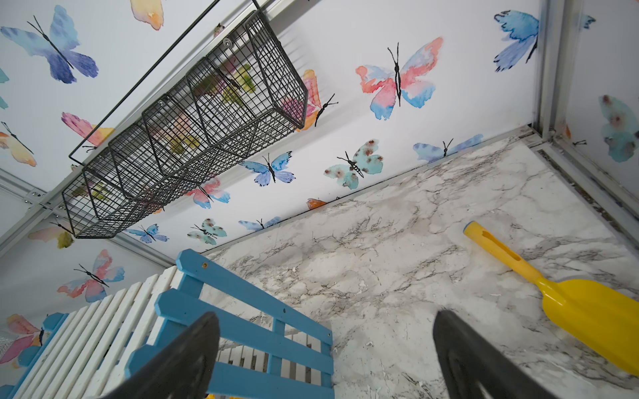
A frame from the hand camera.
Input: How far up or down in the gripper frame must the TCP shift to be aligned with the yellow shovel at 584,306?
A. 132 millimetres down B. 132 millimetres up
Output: A.
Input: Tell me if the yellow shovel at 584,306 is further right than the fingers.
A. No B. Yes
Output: B.
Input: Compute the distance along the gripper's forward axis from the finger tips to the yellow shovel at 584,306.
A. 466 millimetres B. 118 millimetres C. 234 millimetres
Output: B.
